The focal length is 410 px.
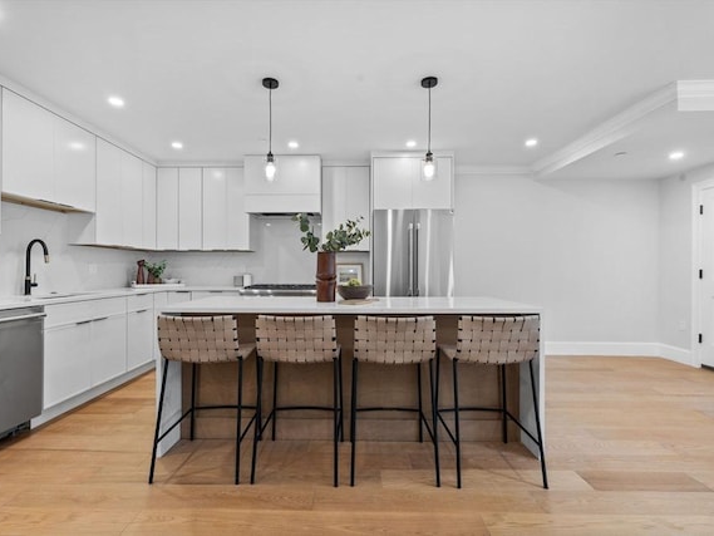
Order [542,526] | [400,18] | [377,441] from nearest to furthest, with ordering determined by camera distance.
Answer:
[542,526] < [400,18] < [377,441]

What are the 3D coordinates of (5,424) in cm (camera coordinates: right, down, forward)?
(-229, 102, 260)

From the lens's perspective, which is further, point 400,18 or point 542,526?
point 400,18

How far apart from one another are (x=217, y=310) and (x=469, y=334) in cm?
149

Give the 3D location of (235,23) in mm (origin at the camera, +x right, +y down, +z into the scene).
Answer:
(-689, -1381, 2309)

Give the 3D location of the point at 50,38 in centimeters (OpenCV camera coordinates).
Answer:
(-183, -137, 240)

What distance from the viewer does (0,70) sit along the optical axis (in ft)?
9.08

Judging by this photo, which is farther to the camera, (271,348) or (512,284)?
(512,284)

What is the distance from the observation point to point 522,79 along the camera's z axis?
3031mm

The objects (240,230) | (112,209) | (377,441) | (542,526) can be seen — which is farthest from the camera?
(240,230)

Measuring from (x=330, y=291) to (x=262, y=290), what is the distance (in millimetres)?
1955

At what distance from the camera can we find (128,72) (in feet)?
9.27

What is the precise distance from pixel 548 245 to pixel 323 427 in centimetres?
420

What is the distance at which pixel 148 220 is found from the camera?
16.2 feet

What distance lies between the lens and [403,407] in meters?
2.79

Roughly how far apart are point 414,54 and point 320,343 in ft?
6.27

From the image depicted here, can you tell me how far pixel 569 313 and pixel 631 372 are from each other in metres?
1.06

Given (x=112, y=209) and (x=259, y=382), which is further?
(x=112, y=209)

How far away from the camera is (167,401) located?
2.63 m

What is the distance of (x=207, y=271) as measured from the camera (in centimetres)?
555

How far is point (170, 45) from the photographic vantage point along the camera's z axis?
2507mm

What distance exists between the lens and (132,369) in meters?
4.14

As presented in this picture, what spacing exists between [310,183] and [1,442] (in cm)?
364
